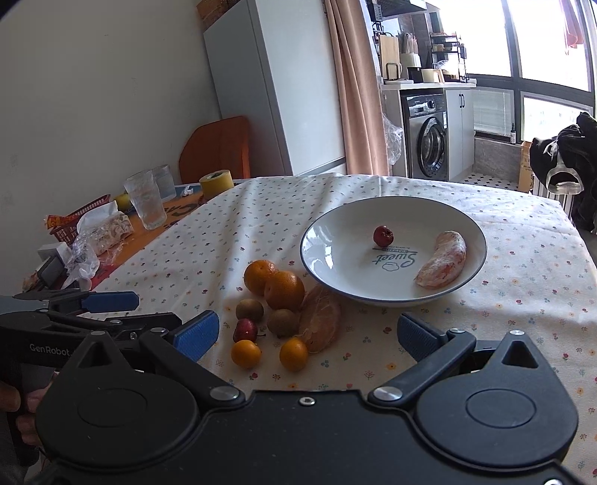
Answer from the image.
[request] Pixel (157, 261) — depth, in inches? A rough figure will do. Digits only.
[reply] 17
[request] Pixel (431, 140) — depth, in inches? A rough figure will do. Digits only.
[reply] 68
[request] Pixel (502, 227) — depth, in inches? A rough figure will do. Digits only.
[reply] 13
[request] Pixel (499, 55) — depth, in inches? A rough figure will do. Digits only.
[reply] 65
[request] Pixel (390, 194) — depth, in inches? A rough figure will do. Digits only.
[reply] 19
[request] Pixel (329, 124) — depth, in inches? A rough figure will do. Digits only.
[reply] 47
